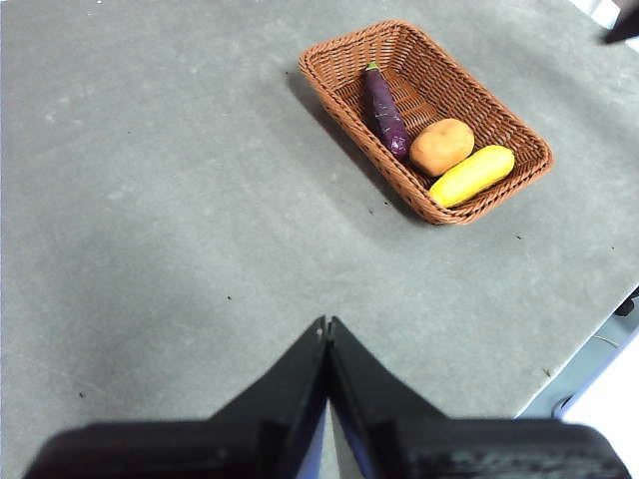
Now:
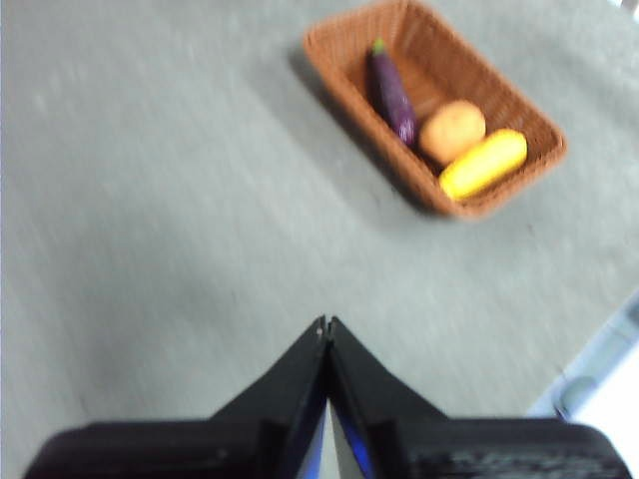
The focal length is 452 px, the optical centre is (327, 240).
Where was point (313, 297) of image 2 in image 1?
[306, 301]
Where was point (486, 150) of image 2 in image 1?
[475, 163]
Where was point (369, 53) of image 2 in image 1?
[363, 74]
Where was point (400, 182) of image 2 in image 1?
[393, 193]
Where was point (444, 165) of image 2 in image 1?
[434, 177]
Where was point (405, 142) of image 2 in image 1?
[397, 156]
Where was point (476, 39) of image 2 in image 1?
[466, 61]
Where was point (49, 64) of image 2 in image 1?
[60, 83]
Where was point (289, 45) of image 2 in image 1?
[287, 67]
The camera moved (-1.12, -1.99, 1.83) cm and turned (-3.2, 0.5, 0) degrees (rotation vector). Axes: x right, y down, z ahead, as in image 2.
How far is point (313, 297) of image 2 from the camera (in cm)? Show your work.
Match in image 1: (306, 301)
Lens distortion: small
Without the rotation = (306, 301) rotated by (3.2, -0.5, 0) degrees = (302, 275)
Shift in y = 275 - 297 = -22 px
Pixels from centre = 275 - 240 = 35 px
Depth = (focal length · move down - pixels from centre · move ahead) / shift = (452 · (-1.99) - 35 · 1.83) / (-22) = (-899.48 - 64.05) / (-22) = -963.53 / (-22) = 43.8 cm
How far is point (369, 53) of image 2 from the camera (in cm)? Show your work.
Match in image 1: (363, 74)
Lens distortion: small
Without the rotation = (363, 74) rotated by (3.2, -0.5, 0) degrees = (360, 45)
Shift in x = 360 - 369 = -9 px, too small to triangulate
Estimated depth ≈ 60.9 cm
